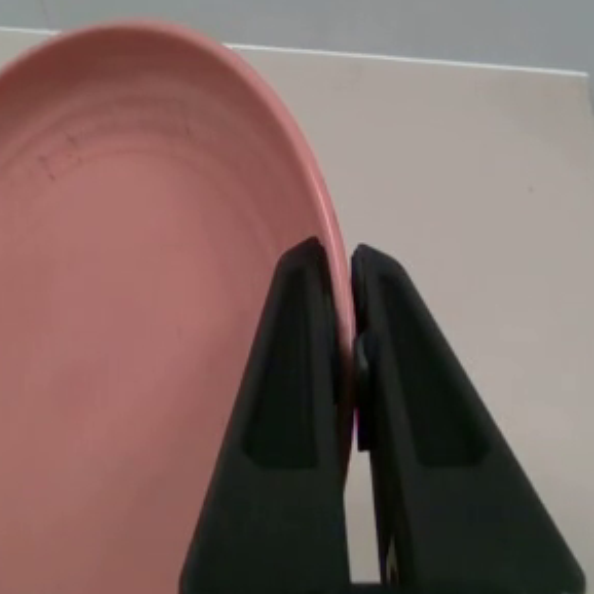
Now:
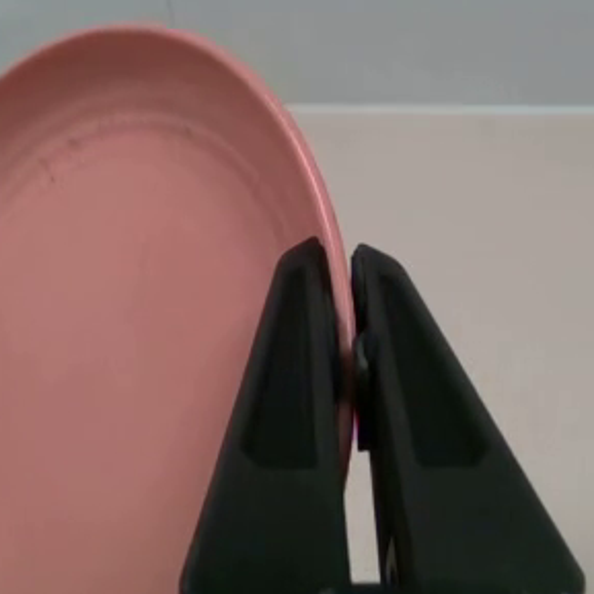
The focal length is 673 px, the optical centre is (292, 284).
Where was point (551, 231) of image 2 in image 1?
[413, 184]
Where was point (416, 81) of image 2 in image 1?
[288, 24]
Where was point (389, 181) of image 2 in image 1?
hidden
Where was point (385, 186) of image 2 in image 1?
hidden
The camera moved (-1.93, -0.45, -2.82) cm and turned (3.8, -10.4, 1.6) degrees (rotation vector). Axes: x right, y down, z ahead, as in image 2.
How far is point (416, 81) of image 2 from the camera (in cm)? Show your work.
Same point in image 1: (288, 24)
Lens distortion: small
Without the rotation = (288, 24) rotated by (-3.8, 10.4, -1.6) degrees = (403, 69)
Disparity in x = 403 - 416 = -13 px
Pixels from centre = 403 - 292 = 111 px
Depth = (focal length * move right - pixels from centre * move ahead) / disparity = (673 * (-1.93) - 111 * (-2.82)) / (-13) = (-1298.89 - (-313.02)) / (-13) = -985.87 / (-13) = 75.8 cm
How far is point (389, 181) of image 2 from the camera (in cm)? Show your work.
Same point in image 1: hidden, so can't triangulate
Depth: about 57.0 cm
